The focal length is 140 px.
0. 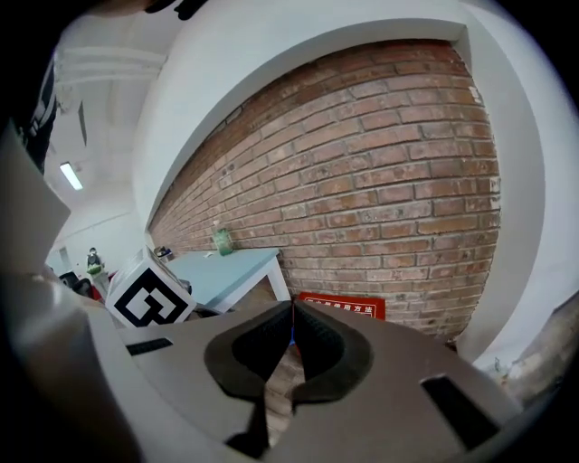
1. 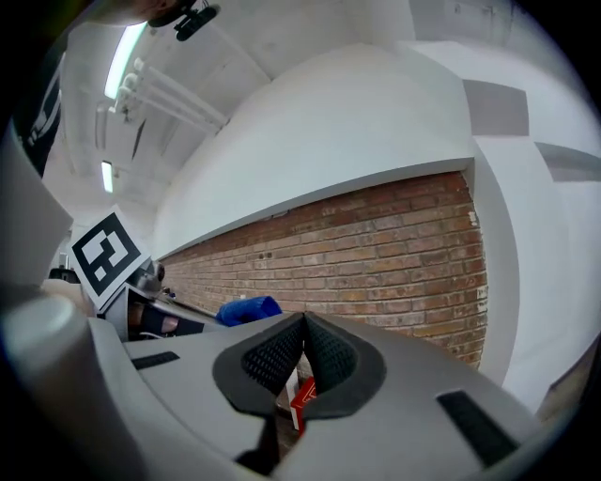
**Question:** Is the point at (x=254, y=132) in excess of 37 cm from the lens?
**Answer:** Yes

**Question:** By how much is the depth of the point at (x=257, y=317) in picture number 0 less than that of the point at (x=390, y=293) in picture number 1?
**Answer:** 47.0 cm

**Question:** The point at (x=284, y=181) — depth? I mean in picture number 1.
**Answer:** Approximately 69.8 cm

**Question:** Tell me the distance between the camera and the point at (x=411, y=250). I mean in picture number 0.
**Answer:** Approximately 39.2 cm

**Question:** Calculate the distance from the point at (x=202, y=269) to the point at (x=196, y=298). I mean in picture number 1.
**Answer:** Approximately 37.5 cm

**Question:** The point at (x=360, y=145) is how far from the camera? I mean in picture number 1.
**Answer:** Approximately 52.6 cm

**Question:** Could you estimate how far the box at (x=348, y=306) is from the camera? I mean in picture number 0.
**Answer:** Approximately 46.4 cm

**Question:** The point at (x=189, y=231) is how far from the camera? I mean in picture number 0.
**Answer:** Approximately 114.6 cm

